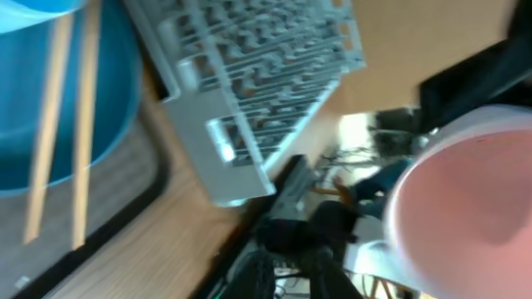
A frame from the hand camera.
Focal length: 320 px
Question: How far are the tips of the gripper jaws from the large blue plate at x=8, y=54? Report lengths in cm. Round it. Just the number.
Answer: 29

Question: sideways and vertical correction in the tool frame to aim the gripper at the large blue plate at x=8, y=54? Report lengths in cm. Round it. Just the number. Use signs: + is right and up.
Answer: (-22, 3)

